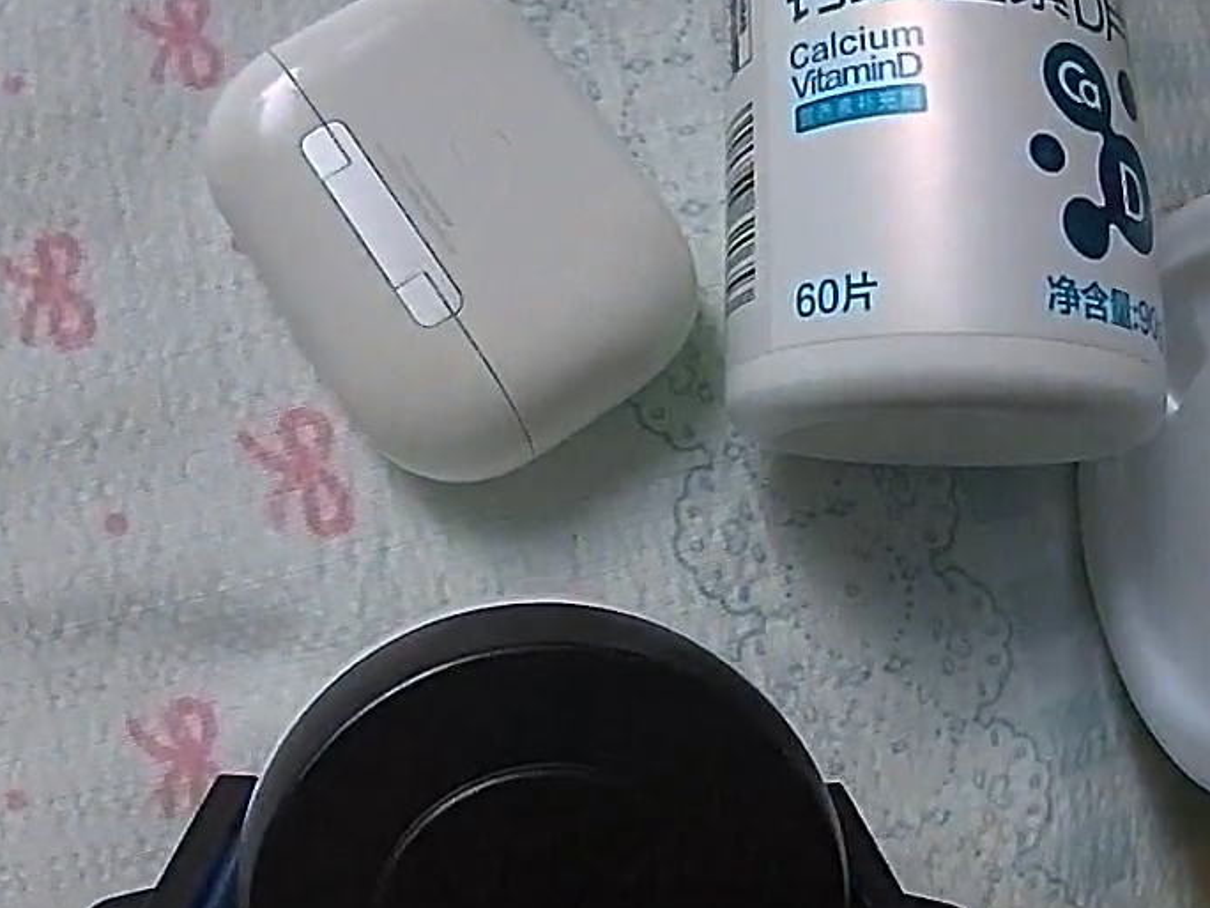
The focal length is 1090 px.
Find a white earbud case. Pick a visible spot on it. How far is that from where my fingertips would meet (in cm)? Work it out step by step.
Where the fingertips would meet: at (529, 812), depth ≈ 13.1 cm
White earbud case: at (478, 271), depth ≈ 10.1 cm
Ahead = object depth - fingertip depth = 10.1 - 13.1 = -3.0 cm
Right of the fingertips ≈ -0.5 cm
Down from the fingertips ≈ -5.9 cm
Total distance = √(ahead² + right² + down²) = √((-3.0)² + (-0.5)² + (-5.9)²) = 6.6 cm
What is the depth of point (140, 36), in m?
0.111
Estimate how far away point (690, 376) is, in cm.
11.4
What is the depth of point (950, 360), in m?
0.079
